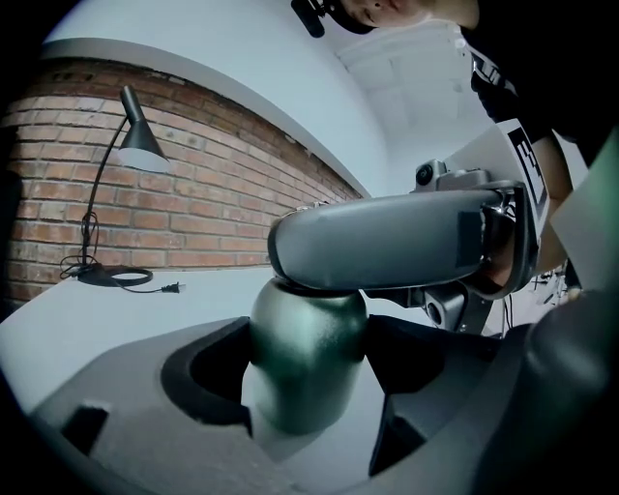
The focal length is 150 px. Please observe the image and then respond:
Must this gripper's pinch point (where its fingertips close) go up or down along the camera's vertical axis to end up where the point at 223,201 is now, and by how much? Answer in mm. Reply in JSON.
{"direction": "up", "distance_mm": 220}

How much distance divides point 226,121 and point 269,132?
221 millimetres

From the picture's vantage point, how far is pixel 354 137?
1052 mm

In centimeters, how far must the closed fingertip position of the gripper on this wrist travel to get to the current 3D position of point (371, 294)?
5.7

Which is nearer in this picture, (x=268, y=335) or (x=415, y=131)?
(x=268, y=335)

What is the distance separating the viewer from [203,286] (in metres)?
0.305

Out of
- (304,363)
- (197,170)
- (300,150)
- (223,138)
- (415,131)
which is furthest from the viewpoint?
(415,131)

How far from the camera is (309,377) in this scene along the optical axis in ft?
0.239

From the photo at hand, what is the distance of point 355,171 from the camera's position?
3.489ft

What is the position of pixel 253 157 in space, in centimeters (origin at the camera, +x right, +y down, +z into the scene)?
(-24.9, -39.2, 56.4)

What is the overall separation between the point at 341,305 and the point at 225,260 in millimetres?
553

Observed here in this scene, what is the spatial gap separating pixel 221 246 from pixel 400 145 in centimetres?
320.2

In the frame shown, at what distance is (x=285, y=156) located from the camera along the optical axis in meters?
0.701

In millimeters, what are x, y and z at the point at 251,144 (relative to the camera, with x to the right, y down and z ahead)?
(-258, -449, 545)

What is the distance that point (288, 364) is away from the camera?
0.245ft

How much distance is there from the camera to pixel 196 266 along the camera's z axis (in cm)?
42.9

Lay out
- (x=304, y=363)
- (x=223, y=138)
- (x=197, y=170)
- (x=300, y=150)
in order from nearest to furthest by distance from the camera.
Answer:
(x=304, y=363) → (x=197, y=170) → (x=223, y=138) → (x=300, y=150)

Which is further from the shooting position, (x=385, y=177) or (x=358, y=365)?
(x=385, y=177)

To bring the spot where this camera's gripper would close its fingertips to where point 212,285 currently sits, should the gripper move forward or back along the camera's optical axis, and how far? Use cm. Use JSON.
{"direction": "forward", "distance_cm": 21.3}

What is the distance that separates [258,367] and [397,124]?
341.4cm

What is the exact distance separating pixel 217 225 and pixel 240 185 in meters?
0.191

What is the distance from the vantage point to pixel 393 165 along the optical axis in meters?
2.228

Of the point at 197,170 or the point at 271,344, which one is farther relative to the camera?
the point at 197,170

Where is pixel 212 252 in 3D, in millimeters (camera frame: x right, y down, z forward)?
(-355, 26, 471)

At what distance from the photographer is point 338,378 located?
0.254ft

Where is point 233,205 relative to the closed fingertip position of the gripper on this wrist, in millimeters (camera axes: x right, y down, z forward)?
(-309, -212, 414)

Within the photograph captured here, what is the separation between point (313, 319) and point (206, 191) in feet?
1.856
